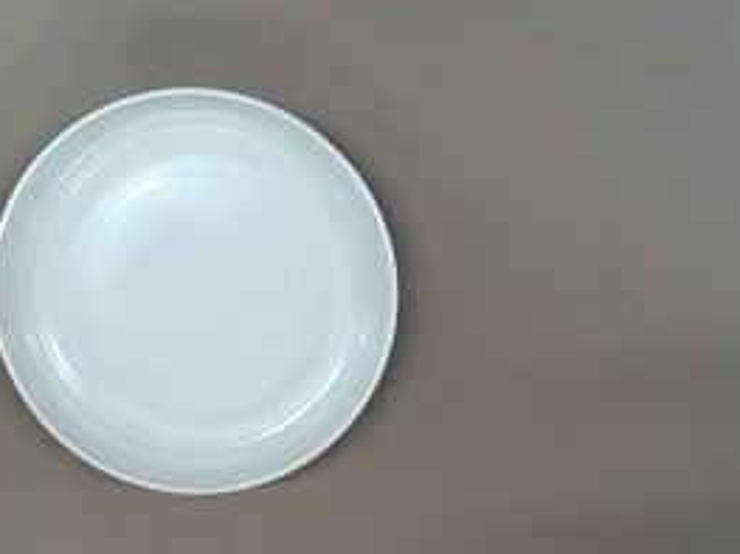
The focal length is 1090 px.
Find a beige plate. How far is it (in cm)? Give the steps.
Pixel: (198, 291)
Edge pixels: (192, 88), (192, 493)
Apparent span = 493 − 88 = 405 px
Actual span ≈ 20.0 cm
Depth = focal length × actual span ÷ apparent span = 1090 × 20.0 ÷ 405 = 53.8 cm
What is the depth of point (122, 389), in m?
0.562
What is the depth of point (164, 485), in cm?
56.2
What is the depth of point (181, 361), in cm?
55.9
